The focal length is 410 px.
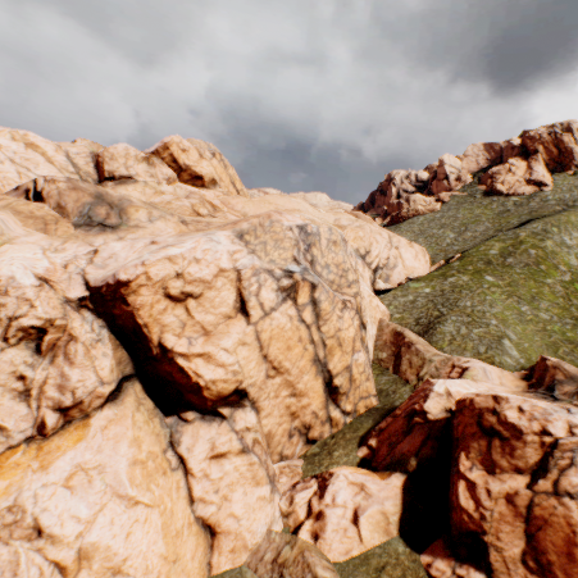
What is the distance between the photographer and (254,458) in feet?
72.3

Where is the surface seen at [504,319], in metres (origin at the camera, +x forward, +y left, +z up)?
(37.71, -20.64, -2.97)

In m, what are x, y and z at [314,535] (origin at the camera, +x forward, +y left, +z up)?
(20.11, -1.32, -12.24)

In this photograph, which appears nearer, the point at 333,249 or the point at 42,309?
the point at 42,309

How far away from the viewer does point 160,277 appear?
21779 millimetres

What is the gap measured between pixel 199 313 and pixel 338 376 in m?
11.1

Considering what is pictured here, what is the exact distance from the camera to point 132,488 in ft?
61.4

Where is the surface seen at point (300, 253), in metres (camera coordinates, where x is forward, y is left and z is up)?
(27.88, -0.86, 2.40)

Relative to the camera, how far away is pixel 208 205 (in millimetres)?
39616

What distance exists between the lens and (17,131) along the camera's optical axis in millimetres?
40589

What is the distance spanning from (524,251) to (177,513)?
159 feet

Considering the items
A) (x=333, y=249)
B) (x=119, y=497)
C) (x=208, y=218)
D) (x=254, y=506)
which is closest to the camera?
(x=119, y=497)

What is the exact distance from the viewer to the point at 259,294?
80.9ft

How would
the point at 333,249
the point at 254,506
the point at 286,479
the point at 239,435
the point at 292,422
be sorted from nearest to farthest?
the point at 254,506 → the point at 239,435 → the point at 286,479 → the point at 292,422 → the point at 333,249

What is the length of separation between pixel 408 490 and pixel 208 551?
417 inches

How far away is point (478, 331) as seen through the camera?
36034mm

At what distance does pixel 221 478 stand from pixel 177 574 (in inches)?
175

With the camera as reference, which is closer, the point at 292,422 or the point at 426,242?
the point at 292,422

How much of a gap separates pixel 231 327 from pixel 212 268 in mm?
3569

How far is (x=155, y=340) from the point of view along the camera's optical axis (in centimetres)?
2206

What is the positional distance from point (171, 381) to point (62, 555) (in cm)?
882

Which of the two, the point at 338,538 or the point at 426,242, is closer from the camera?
the point at 338,538

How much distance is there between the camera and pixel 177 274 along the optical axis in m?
22.3
